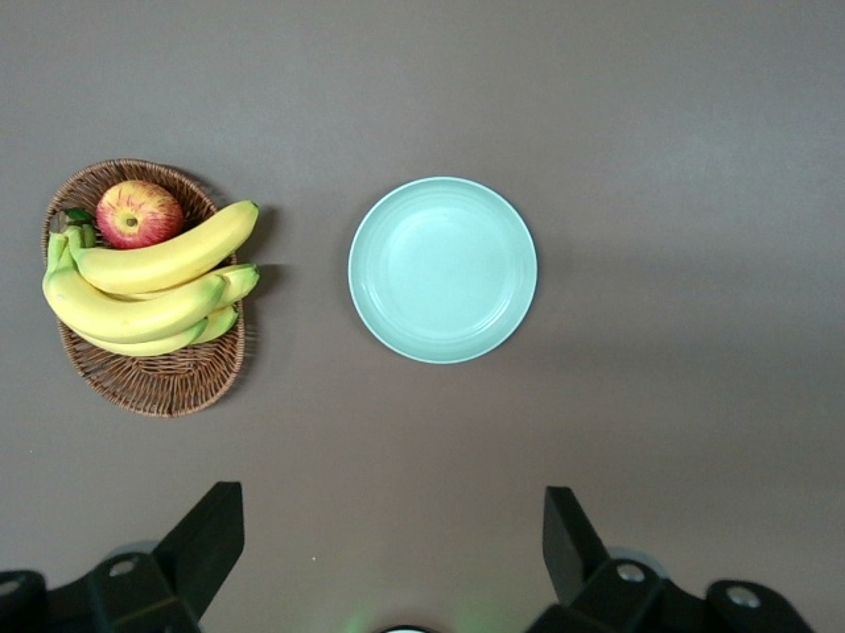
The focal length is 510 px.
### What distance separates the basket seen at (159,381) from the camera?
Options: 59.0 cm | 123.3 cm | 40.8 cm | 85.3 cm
59.0 cm

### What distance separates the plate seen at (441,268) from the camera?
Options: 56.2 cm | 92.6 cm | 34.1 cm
56.2 cm

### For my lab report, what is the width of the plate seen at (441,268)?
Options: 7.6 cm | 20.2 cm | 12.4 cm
20.2 cm

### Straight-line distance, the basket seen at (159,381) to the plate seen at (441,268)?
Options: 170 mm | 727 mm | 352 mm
352 mm

